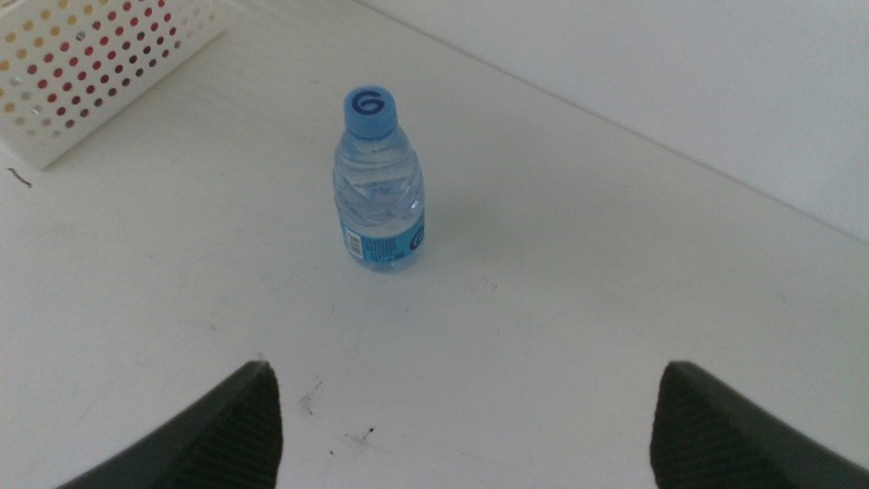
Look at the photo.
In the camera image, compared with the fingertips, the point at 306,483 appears lower.
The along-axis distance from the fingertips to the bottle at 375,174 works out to 0.283 m.
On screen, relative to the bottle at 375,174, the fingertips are lower.
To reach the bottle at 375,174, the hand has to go left.
